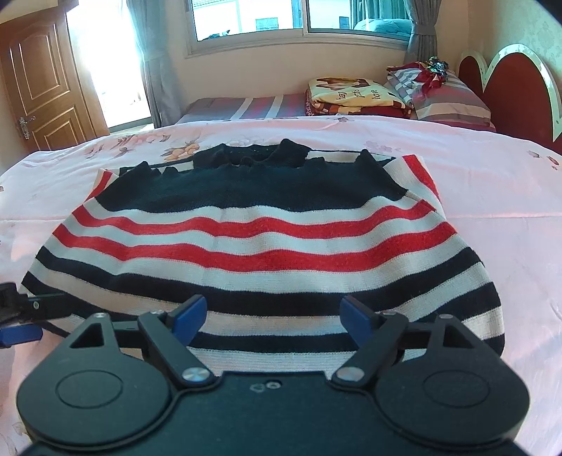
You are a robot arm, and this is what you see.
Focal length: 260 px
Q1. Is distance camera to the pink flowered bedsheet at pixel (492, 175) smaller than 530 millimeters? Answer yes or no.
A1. Yes.

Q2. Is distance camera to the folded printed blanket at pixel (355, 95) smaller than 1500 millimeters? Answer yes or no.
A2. Yes.

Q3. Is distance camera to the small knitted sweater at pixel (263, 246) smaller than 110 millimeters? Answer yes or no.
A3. No.

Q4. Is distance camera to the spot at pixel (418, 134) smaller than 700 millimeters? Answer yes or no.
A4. Yes.

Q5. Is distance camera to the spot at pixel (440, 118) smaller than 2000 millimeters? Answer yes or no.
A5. Yes.

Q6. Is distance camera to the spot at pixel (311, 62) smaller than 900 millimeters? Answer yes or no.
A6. No.

